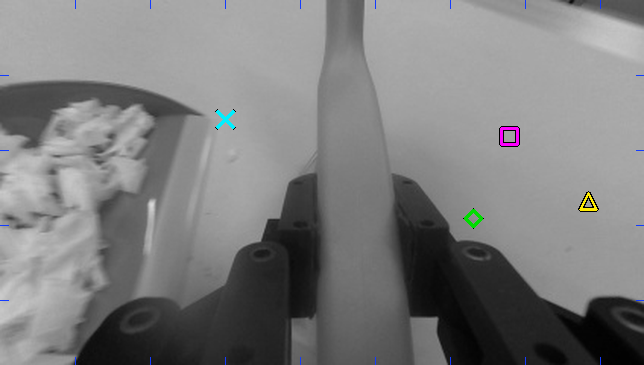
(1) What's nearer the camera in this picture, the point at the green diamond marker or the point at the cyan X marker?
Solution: point at the green diamond marker
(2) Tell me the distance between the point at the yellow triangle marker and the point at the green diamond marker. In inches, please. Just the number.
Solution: 2.6
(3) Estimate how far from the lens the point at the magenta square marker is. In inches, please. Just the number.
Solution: 7.8
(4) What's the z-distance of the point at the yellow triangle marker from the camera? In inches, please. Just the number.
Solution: 6.8
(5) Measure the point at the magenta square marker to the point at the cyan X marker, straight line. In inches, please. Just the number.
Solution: 6.8
